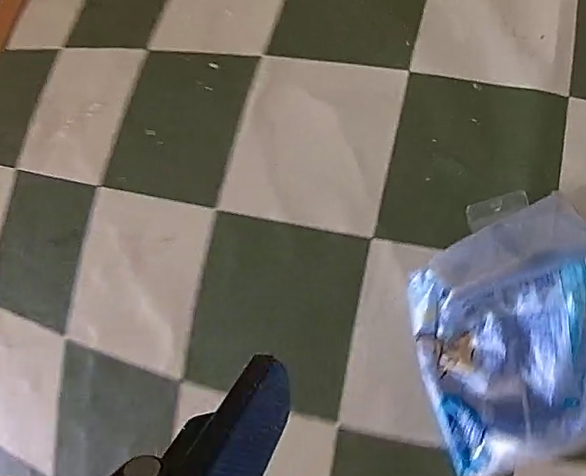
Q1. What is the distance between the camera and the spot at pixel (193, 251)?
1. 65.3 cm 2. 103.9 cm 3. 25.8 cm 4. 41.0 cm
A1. 3

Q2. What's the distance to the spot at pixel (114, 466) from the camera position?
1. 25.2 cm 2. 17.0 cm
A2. 1

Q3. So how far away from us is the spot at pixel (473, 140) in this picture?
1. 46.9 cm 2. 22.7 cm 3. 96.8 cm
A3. 2

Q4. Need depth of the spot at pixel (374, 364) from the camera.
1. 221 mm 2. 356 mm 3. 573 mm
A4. 1

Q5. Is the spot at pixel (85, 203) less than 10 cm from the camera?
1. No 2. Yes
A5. 1

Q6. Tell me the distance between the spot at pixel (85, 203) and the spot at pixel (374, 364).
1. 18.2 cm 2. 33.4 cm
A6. 1

